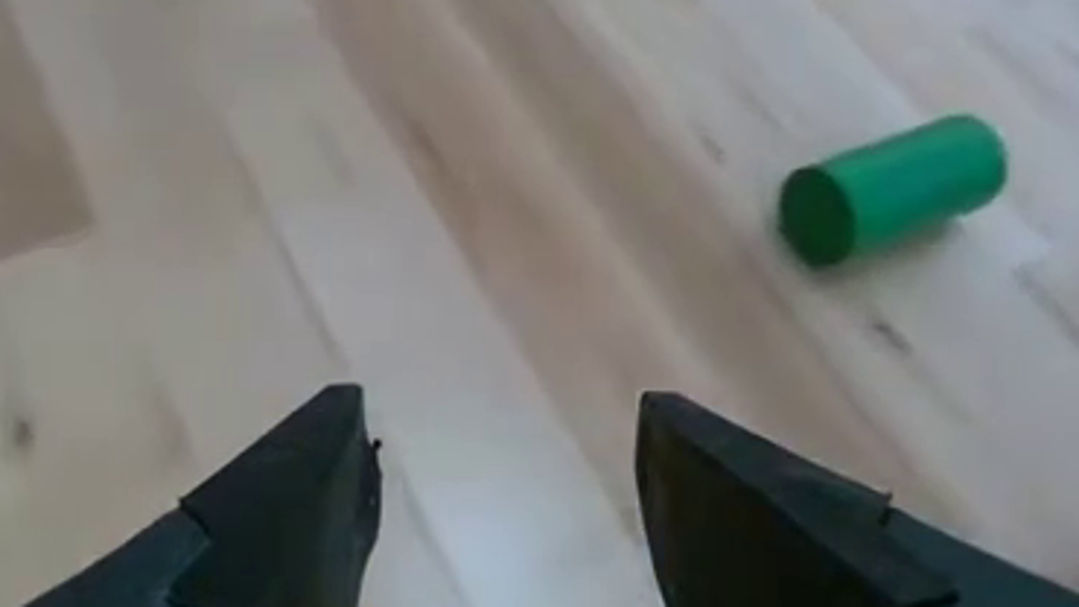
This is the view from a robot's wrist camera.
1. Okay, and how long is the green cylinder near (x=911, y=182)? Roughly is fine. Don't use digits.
Seven centimetres
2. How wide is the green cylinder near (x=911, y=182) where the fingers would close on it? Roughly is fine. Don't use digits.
Three centimetres
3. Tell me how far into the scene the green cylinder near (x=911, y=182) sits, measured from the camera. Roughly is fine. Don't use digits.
Twenty-six centimetres
